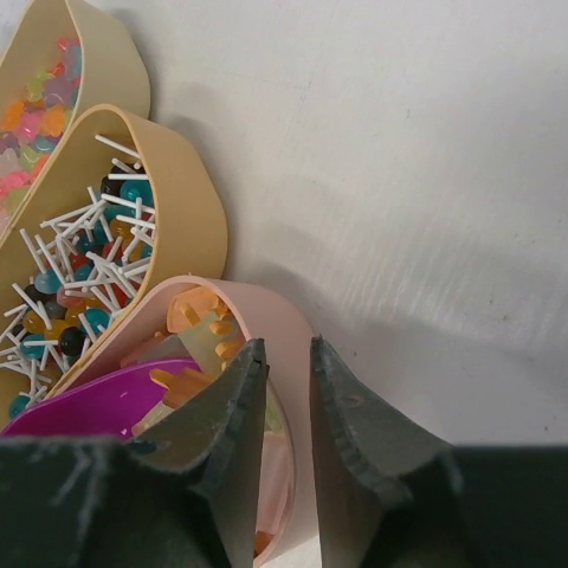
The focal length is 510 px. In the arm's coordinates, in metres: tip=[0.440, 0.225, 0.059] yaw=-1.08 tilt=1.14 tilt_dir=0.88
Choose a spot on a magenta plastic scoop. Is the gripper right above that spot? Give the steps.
Magenta plastic scoop: pixel (101, 408)
Where the gripper would land: (363, 349)
Offset right in the image ≈ -0.104 m
Offset up in the image ≈ -0.025 m
Image right, in the arm's axes = (cos(yaw), sin(yaw)) = (cos(-1.08), sin(-1.08)) = (0.471, -0.882)
Image up, in the arm's axes = (-sin(yaw), cos(yaw)) = (0.882, 0.471)
Move = offset right × image right + offset up × image up = -0.104 × (0.471, -0.882) + (-0.025) × (0.882, 0.471) = (-0.071, 0.080) m
New position = tip + move = (0.440, 0.225) + (-0.071, 0.080) = (0.369, 0.305) m
Length of the move = √((-0.071)² + 0.080²) = 0.107 m
Lined up (within 0.02 m)? 0.107 ≥ 0.02, so no
